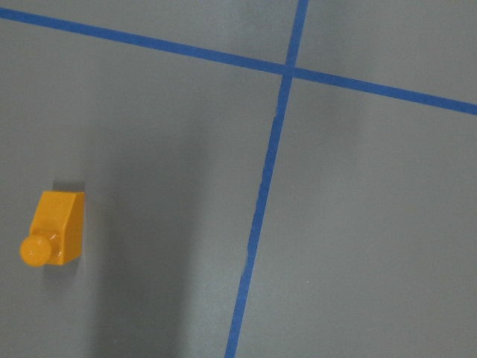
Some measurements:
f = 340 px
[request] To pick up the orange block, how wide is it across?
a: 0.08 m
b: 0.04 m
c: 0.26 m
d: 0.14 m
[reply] b: 0.04 m
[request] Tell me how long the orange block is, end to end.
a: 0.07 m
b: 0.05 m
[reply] a: 0.07 m
